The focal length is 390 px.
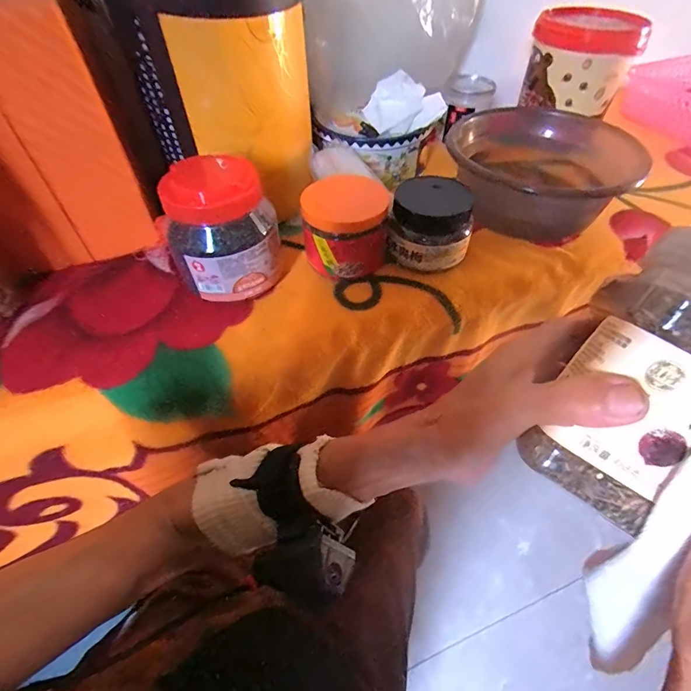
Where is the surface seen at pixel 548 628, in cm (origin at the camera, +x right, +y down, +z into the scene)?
(45.2, 63.0, 86.6)

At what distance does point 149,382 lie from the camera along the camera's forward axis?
385mm

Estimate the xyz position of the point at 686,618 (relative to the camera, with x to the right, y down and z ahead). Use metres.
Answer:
(0.131, 0.105, 0.149)

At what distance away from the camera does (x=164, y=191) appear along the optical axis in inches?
15.00

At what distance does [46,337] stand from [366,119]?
0.51 m

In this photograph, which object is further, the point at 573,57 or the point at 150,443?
the point at 573,57

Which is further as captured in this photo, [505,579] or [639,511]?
[505,579]

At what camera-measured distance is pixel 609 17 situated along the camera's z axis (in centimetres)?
60.9

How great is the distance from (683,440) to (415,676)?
1.03 metres

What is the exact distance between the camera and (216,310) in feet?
1.46

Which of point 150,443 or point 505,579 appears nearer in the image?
point 150,443

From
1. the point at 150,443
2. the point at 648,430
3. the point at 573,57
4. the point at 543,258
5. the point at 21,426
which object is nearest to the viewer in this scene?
the point at 648,430

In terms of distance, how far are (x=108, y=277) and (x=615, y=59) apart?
2.592 feet

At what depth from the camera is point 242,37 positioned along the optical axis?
40.7cm

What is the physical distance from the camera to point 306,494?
0.25 meters

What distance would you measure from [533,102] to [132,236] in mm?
722

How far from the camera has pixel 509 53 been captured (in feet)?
2.61

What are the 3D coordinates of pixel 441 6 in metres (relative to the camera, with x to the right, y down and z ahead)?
(0.138, -0.489, 0.560)

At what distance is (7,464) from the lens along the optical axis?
368 mm

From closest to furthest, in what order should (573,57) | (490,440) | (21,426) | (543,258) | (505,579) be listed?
(490,440) < (21,426) < (543,258) < (573,57) < (505,579)

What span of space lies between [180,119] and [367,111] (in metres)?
0.27

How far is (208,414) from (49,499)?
0.21 m

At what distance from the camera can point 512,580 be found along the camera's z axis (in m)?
0.96
